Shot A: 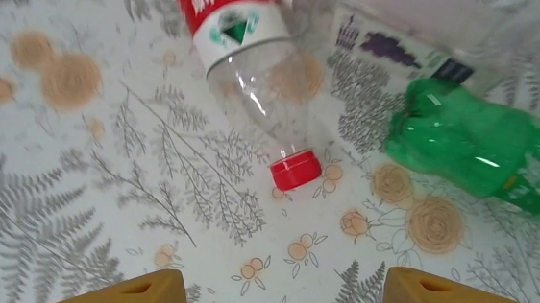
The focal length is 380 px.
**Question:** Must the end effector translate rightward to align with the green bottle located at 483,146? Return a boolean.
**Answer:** true

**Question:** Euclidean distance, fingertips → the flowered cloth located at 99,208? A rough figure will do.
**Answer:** 224 millimeters from the fingertips.

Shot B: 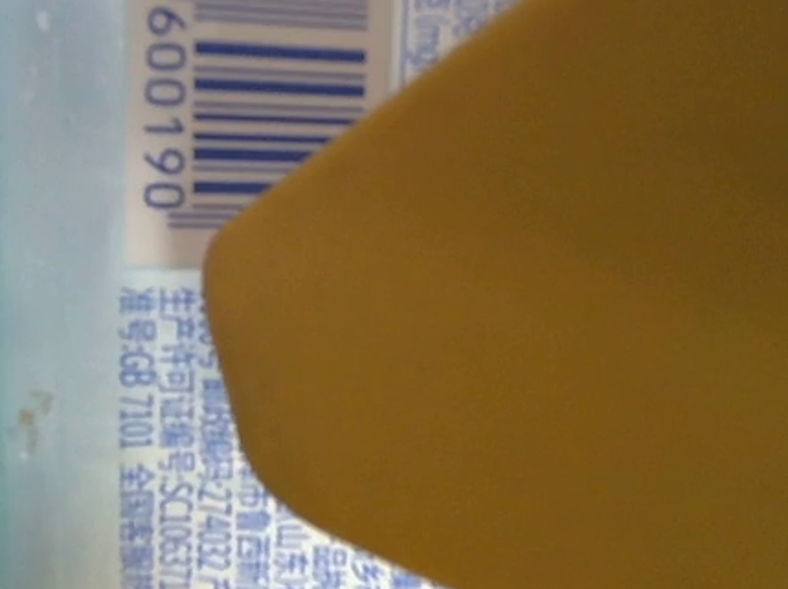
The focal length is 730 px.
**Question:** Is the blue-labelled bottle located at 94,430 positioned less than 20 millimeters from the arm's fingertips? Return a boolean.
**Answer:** false

